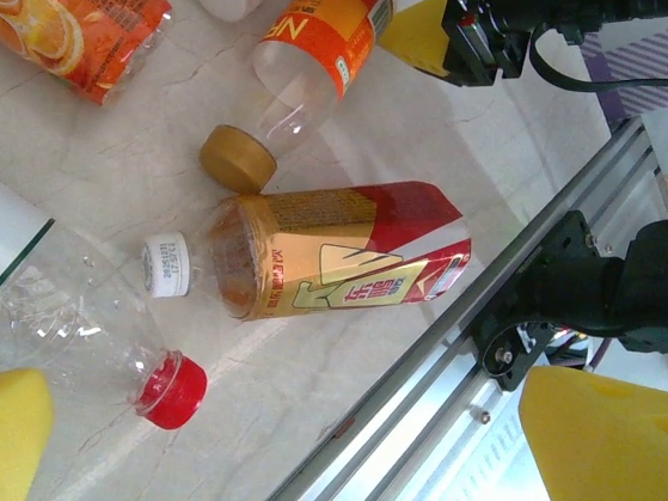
Does moving the gripper forward 77 millimeters result in the fingertips stopping short of the orange juice bottle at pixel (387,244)?
Yes.
Along the image's horizontal axis, which side of the orange juice bottle do the jaws fall on?
left
